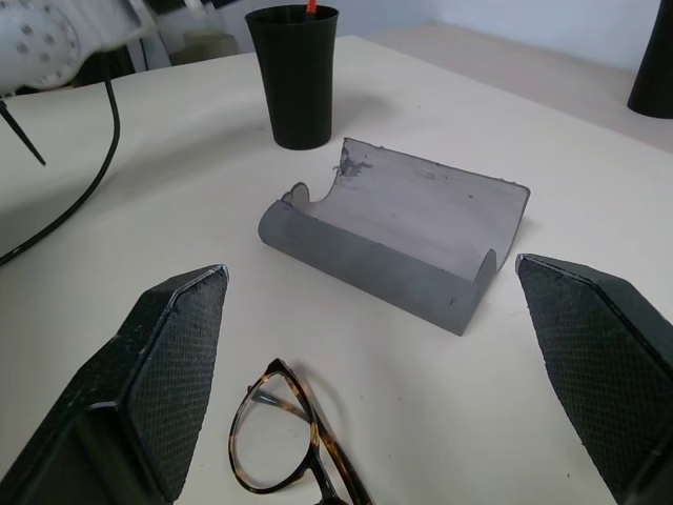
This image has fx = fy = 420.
please estimate depth for the point at <544, 347>
Report lengths in meters.
0.091
please estimate depth for the point at <293, 462>
Report lengths in meters.
0.183
please estimate depth for the point at <645, 107>
Report lengths in meters.
0.459
please estimate depth for the point at <287, 246>
Report lengths in meters.
0.290
please estimate depth for the point at <645, 118>
Report lengths in meters.
0.446
please estimate depth for the point at <453, 236>
Report lengths in meters.
0.295
how far away is the point at <627, 295> from the camera in this shot
Report lengths in meters.
0.072
